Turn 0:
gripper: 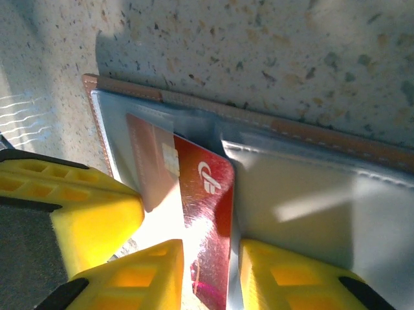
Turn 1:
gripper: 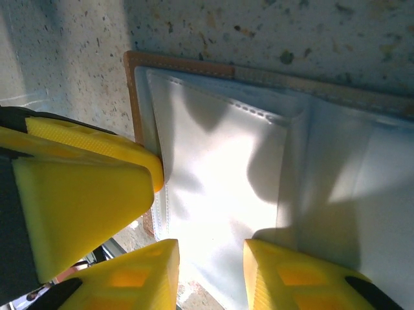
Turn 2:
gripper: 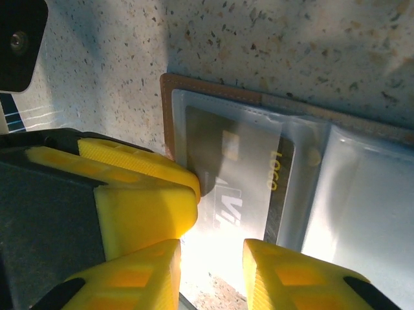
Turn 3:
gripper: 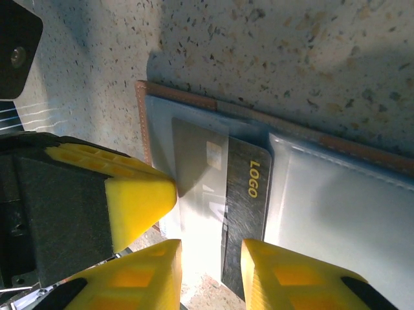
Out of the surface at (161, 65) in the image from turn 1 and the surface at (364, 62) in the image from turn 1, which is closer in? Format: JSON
{"value": "surface at (364, 62) in the image from turn 1"}
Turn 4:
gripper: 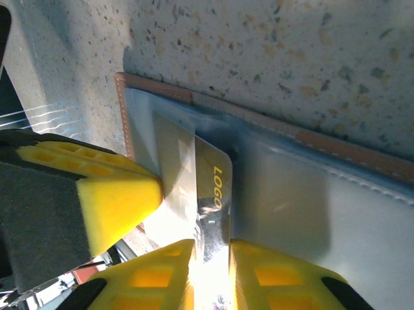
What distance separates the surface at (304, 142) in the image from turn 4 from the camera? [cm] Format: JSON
{"value_cm": 6.6}
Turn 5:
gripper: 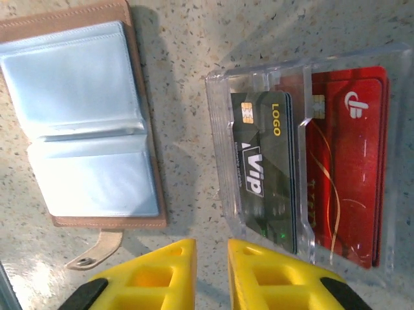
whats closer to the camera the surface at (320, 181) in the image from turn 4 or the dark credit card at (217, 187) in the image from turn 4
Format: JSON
{"value": "surface at (320, 181) in the image from turn 4"}
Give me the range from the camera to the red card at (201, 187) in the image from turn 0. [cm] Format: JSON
{"value_cm": 8.5}
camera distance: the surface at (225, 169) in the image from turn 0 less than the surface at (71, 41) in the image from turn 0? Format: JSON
{"value": true}
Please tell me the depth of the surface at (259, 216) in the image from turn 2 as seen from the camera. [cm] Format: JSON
{"value_cm": 10.8}
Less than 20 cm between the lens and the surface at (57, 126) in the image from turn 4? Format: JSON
{"value": false}
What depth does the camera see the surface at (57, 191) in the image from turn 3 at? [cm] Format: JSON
{"value_cm": 10.1}
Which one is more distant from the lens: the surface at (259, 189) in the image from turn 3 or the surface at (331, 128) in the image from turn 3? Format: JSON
{"value": "surface at (259, 189) in the image from turn 3"}
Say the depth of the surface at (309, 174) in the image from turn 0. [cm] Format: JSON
{"value_cm": 6.1}
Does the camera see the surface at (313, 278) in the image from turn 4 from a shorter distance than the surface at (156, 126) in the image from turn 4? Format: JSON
{"value": true}
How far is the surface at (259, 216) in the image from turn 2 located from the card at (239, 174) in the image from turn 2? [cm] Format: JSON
{"value_cm": 2.0}
